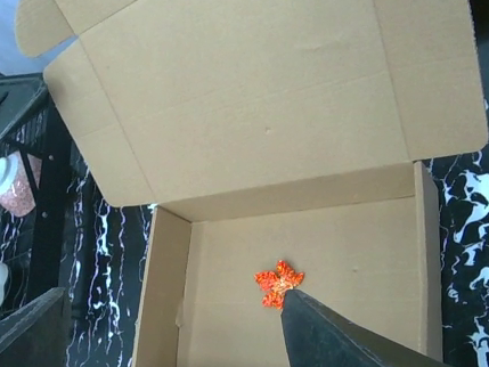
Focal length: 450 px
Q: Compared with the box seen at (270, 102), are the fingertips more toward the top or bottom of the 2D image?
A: bottom
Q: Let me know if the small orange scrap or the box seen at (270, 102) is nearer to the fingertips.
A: box
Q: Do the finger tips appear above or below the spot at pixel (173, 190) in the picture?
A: below
